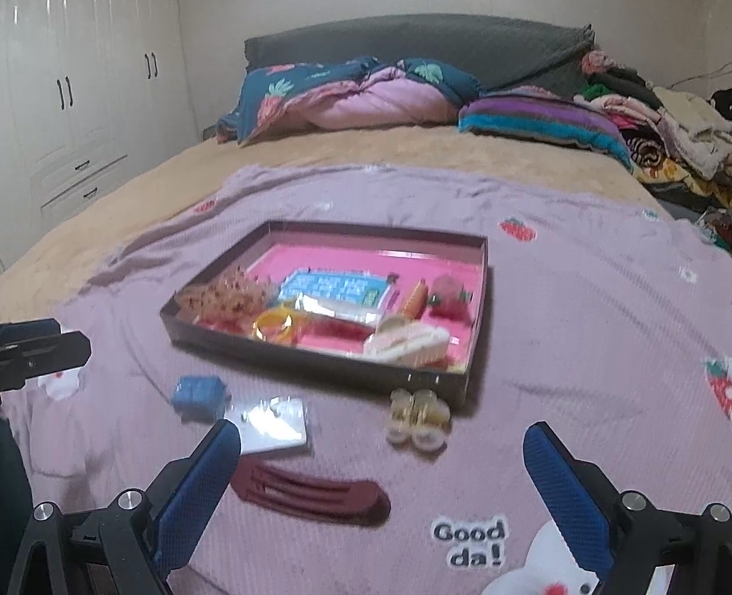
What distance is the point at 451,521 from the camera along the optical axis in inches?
7.28

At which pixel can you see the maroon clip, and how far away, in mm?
(310, 491), 206 mm

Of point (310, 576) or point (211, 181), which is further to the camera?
point (211, 181)

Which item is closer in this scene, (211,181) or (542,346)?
(542,346)

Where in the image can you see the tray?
(321, 360)

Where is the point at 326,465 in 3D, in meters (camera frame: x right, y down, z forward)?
(-0.029, 0.116, 0.228)

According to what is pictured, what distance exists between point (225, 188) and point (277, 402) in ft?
2.024

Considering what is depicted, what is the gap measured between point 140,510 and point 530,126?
1.293 m

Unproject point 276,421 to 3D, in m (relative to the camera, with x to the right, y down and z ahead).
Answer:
(-0.067, 0.091, 0.247)

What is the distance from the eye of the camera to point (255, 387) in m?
0.286

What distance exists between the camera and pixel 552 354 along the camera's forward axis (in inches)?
11.04

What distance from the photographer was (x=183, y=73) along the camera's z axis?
2.237 metres

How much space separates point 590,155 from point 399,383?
111.6 centimetres

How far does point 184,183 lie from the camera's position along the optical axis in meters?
0.970

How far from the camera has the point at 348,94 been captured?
1243 millimetres

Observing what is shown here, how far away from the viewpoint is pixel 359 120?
4.146 feet

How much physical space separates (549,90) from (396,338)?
2.010 meters

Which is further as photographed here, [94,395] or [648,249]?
[648,249]

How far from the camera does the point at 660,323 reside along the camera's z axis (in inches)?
11.35
